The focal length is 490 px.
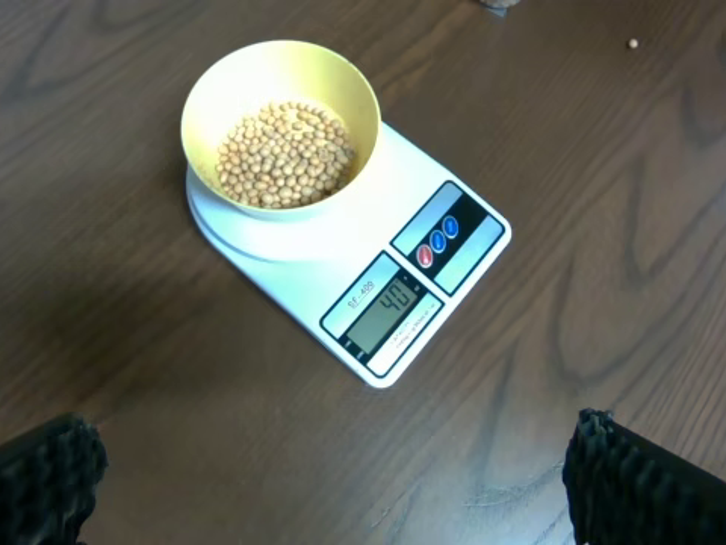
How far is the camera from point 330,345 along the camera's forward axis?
1.029 ft

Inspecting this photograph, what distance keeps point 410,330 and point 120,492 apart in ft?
0.683

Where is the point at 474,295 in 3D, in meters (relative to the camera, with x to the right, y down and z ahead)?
(0.078, 0.017, 0.351)

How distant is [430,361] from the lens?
0.334 meters

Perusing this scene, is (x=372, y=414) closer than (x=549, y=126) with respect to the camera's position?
Yes

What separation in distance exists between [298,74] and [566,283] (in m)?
0.237

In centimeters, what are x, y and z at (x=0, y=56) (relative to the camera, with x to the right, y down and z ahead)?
(-30.5, -18.1, 39.3)

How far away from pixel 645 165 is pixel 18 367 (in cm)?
48.3

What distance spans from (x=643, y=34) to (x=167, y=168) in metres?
0.424

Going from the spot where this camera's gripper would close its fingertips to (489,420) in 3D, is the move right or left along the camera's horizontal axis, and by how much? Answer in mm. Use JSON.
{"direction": "right", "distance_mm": 88}

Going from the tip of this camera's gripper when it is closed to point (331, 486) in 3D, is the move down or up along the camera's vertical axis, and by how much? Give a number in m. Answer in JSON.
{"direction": "down", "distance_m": 0.100}

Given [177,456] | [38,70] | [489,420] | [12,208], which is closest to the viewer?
[177,456]

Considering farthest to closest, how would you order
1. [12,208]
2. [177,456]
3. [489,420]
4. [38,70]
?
[38,70]
[12,208]
[489,420]
[177,456]

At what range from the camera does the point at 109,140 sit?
14.73 inches

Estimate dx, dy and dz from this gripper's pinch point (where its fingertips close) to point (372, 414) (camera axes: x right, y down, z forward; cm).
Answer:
(1.2, 5.8, 22.5)

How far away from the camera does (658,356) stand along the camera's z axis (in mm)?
347

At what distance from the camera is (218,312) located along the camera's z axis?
33.5 centimetres

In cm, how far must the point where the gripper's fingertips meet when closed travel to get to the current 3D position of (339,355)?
21.9

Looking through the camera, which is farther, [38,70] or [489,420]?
[38,70]

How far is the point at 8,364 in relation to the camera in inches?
12.37

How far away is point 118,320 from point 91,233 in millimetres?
71

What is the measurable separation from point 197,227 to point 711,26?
0.479 metres

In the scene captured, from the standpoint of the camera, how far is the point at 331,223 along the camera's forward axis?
1.047 feet

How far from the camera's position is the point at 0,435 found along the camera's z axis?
0.300 metres

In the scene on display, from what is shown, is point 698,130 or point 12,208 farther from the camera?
point 698,130

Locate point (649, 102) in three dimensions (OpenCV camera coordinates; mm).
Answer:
(238, -141, 418)

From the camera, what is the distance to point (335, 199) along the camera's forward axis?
0.283m
